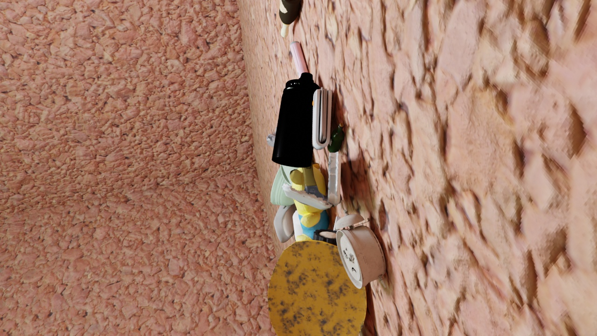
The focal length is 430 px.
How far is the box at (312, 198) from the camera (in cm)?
81.8
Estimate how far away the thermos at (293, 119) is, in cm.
93.8
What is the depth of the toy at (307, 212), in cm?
106.2
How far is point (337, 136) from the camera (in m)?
0.817
